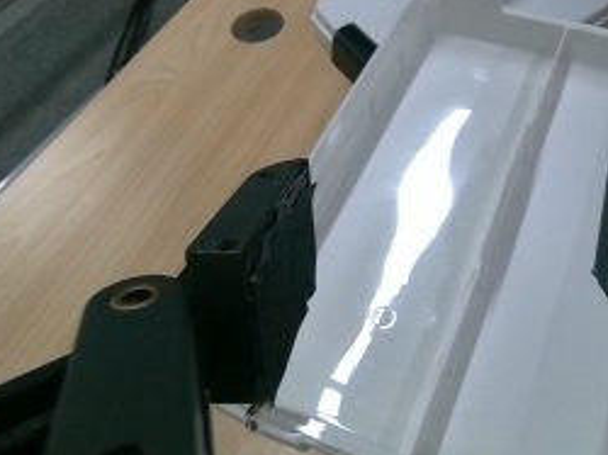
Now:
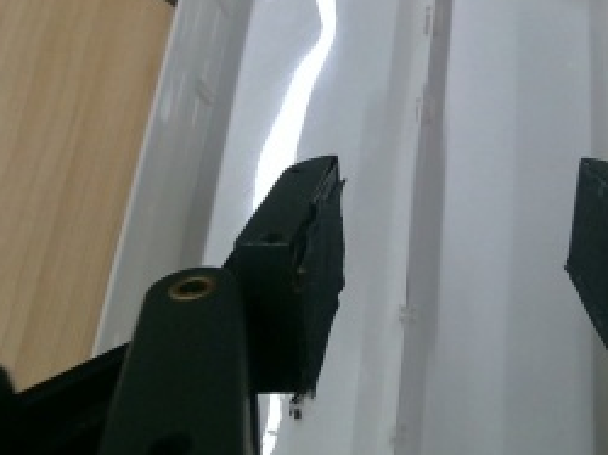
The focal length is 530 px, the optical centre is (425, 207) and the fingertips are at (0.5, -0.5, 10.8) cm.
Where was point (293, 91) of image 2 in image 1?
[432, 132]
